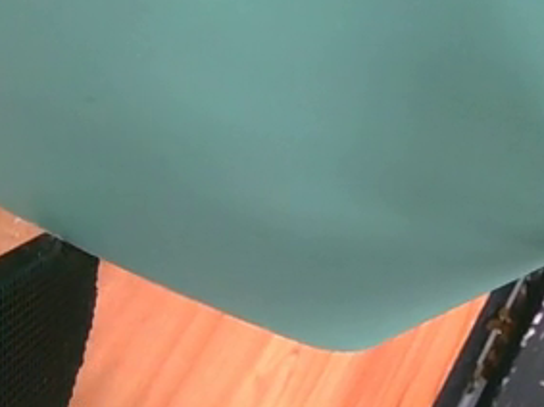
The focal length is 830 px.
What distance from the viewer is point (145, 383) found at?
298mm

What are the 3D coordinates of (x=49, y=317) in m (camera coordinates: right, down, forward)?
(-0.033, 0.017, 0.129)

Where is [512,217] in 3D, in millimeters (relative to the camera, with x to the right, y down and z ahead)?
(39, 2, 131)

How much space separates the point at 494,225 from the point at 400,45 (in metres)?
0.04

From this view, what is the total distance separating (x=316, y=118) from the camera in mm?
117

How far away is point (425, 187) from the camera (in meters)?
0.13

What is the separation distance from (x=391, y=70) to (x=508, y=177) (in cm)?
2.8

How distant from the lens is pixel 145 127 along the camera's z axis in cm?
11.9

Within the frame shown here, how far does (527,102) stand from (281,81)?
3.5cm

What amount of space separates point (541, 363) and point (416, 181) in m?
0.30

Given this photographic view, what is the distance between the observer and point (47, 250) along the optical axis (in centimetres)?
13.1

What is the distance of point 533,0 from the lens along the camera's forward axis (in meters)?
0.10

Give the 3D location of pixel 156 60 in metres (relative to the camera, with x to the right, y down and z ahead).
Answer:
(-0.015, -0.019, 0.111)

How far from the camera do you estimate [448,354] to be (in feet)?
1.20

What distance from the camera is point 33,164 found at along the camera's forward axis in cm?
12.6

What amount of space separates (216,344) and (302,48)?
0.21 metres

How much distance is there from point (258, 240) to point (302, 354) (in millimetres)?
198

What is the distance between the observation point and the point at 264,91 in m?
0.11
